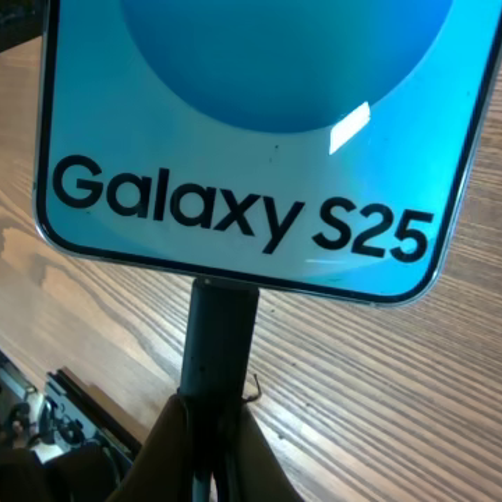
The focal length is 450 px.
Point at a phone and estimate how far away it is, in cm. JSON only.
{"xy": [261, 123], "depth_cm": 7.1}
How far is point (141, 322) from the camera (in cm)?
45.5
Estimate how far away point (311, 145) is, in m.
0.07
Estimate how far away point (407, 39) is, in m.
0.07
